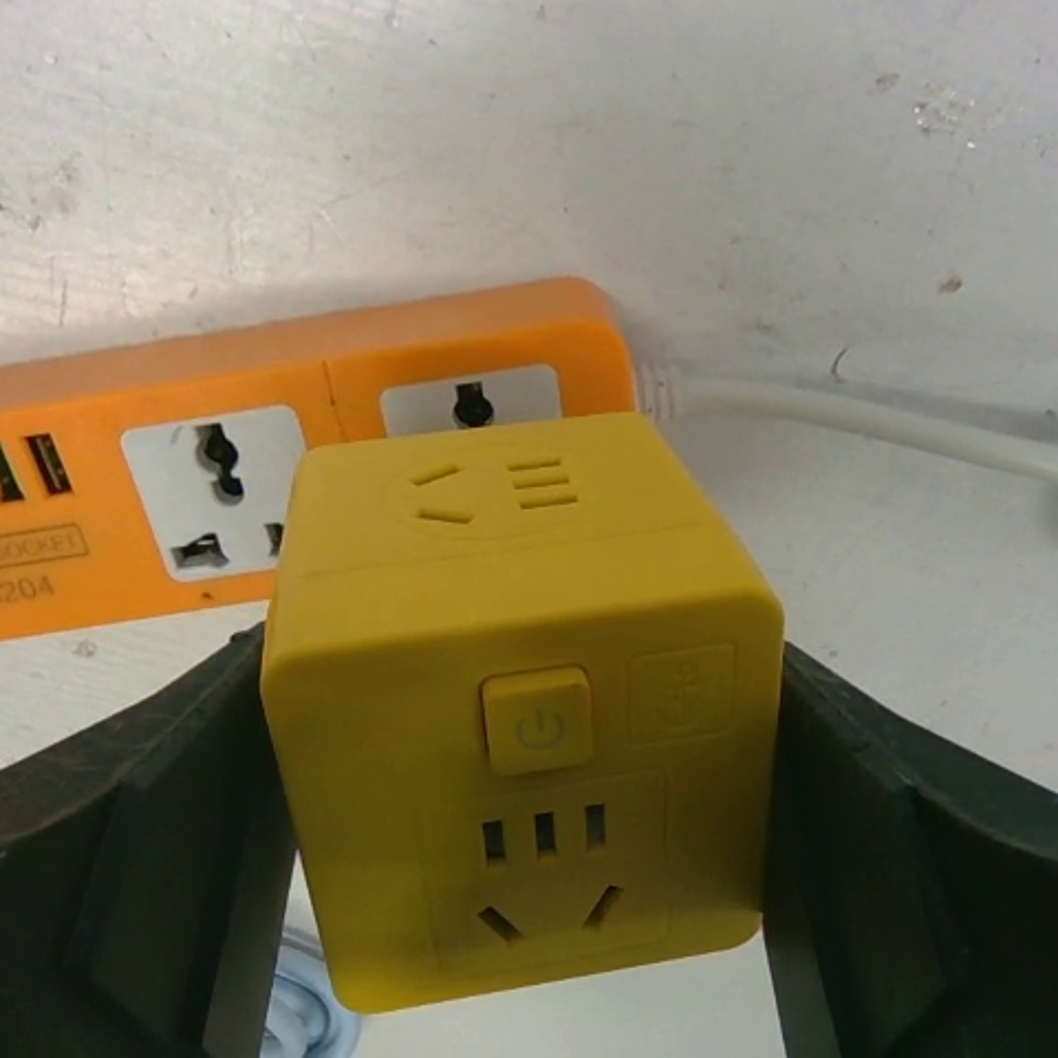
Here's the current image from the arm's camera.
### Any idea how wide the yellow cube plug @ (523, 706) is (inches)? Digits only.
2.2

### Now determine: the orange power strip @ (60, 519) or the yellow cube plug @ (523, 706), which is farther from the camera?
orange power strip

